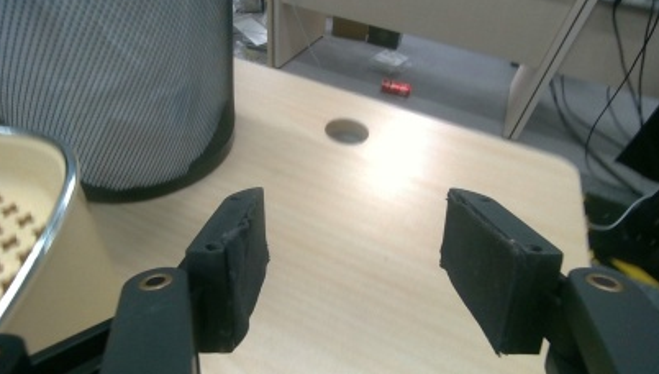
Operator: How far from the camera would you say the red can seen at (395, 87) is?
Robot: It's 1.760 m away.
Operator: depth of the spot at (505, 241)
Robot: Roughly 0.071 m from the viewpoint.
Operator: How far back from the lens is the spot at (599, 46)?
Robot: Around 1.245 m.
